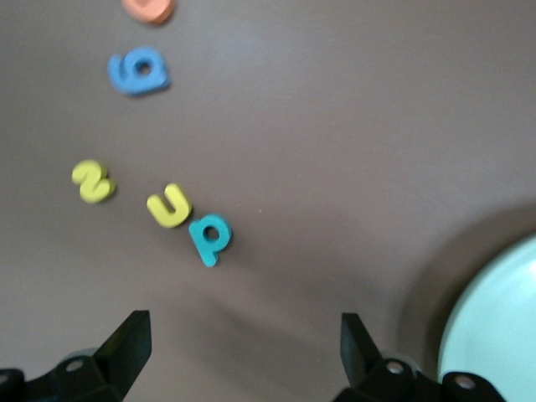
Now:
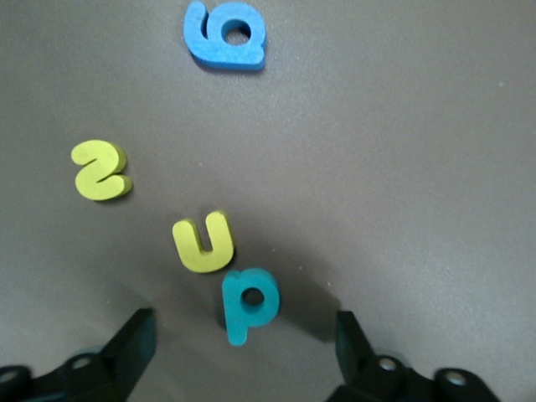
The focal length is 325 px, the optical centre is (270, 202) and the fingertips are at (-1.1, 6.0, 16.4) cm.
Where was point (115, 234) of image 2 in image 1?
[115, 218]
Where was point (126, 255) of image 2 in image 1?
[125, 230]
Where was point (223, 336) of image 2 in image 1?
[199, 262]
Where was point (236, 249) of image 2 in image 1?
[192, 204]
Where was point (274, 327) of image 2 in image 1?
[233, 250]
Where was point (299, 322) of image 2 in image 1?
[250, 242]
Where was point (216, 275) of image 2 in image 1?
[183, 225]
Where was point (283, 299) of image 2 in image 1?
[233, 228]
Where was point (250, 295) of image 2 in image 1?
[209, 231]
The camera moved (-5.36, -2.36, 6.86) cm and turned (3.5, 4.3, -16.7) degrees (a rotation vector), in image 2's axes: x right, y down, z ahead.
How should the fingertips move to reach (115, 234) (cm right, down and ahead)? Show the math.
Match in image 1: (115, 218)
Lens distortion: small
Without the rotation = (115, 218) rotated by (-3.5, -4.3, 16.7) degrees = (83, 188)
Shift in y = 188 − 234 = -46 px
Pixels from centre = 188 − 202 = -14 px
Depth = (focal length × move down − pixels from centre × move ahead) ÷ shift = (325 × (-2.36) − (-14) × 6.86) ÷ (-46) = (-767 − (-96.04)) ÷ (-46) = -670.96 ÷ (-46) = 14.6 cm
Right of the camera = (x − centre x) × depth ÷ focal length = (115 − 270) × 14.6 ÷ 325 = -7.0 cm
Down from the camera = (y − centre y) × depth ÷ focal length = (234 − 202) × 14.6 ÷ 325 = 1.4 cm
From the fingertips = (right, down, depth) − fingertips = (-7.0, 1.4, 14.6) − (-1.1, 6.0, 16.4) = (-5.9, -4.6, -1.8) cm
If I closed now, would that point be between the fingertips? no
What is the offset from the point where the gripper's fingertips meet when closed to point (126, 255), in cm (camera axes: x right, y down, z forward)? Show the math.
Match in image 1: (125, 230)
Lens distortion: small
Without the rotation = (125, 230) rotated by (-3.5, -4.3, 16.7) degrees = (89, 203)
Shift in y = 203 − 255 = -52 px
Pixels from centre = 203 − 202 = 1 px
Depth = (focal length × move down − pixels from centre × move ahead) ÷ shift = (325 × (-2.36) − 1 × 6.86) ÷ (-52) = (-767 − 6.86) ÷ (-52) = -773.86 ÷ (-52) = 14.9 cm
Right of the camera = (x − centre x) × depth ÷ focal length = (126 − 270) × 14.9 ÷ 325 = -6.6 cm
Down from the camera = (y − centre y) × depth ÷ focal length = (255 − 202) × 14.9 ÷ 325 = 2.4 cm
From the fingertips = (right, down, depth) − fingertips = (-6.6, 2.4, 14.9) − (-1.1, 6.0, 16.4) = (-5.5, -3.6, -1.5) cm
If I closed now, would that point be between the fingertips? no
